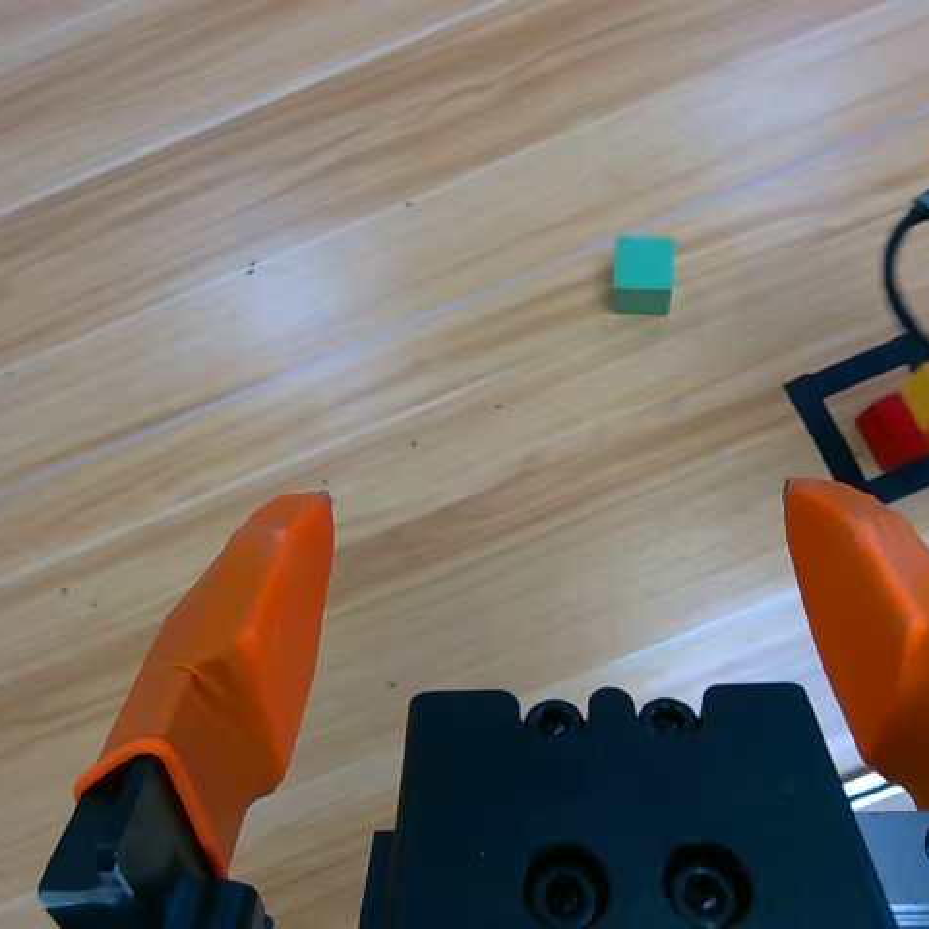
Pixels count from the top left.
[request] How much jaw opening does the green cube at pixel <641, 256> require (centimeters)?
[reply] about 4.0 cm
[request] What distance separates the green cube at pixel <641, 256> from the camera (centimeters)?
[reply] about 52.3 cm
